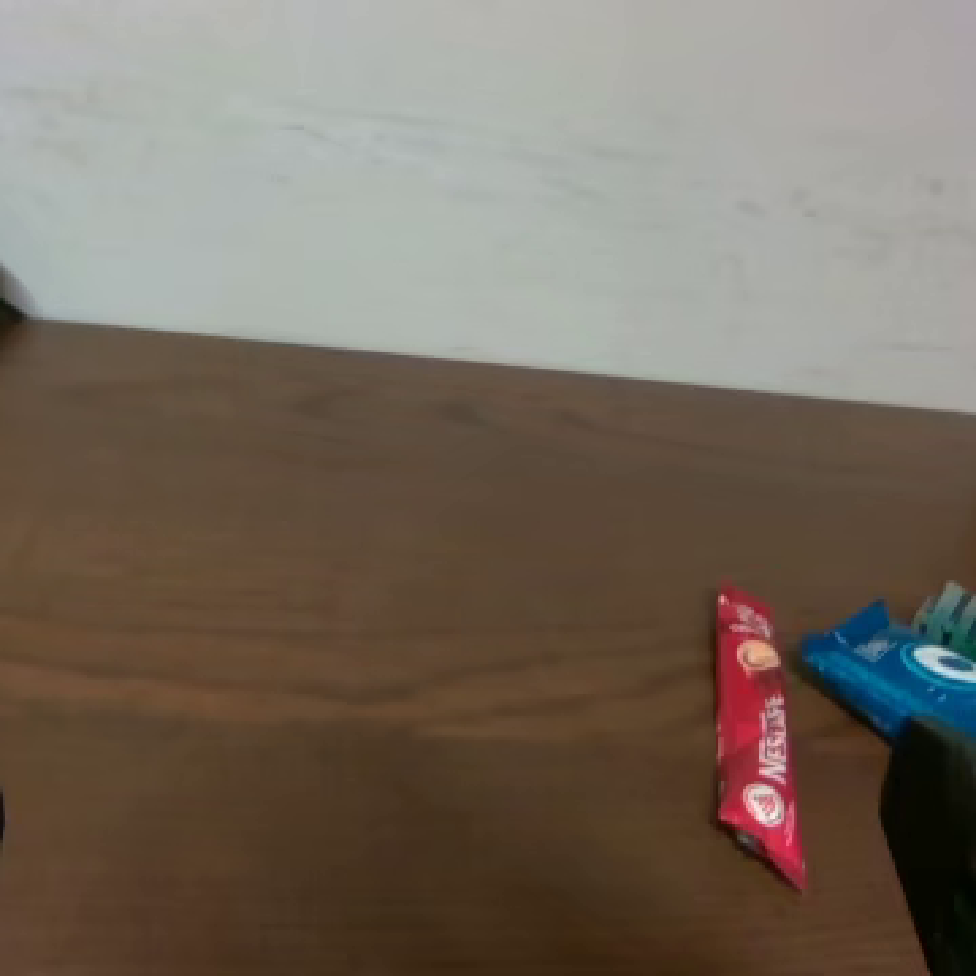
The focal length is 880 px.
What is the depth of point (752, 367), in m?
0.638
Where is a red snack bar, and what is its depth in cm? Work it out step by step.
Position in the image: (755, 774)
Opposite edges: (719, 742), (786, 734)
Apparent span = √((786 - 719)² + (742 - 734)²) = 67 px
Real span ≈ 2.5 cm
Distance from the camera = focal length · real span / apparent span = 880 · 2.5 / 67 = 32.8 cm
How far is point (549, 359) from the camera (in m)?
0.623
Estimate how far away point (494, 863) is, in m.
0.282
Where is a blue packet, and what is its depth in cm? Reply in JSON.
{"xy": [896, 676], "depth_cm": 35.2}
